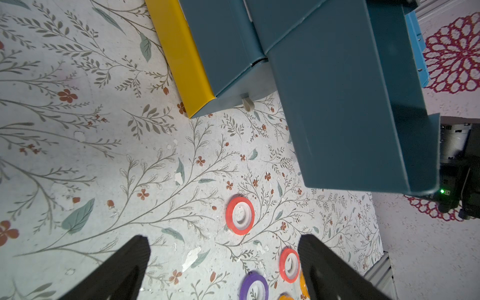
Horizontally, the yellow strip at (177, 43) falls on this side of the gripper in the photo: left
Looking at the image, the yellow strip at (177, 43) is positioned relative to the purple tape roll at (254, 277) in this vertical direction: up.
The purple tape roll at (254, 277), as compared with the yellow strip at (177, 43), is found further to the right in the image.
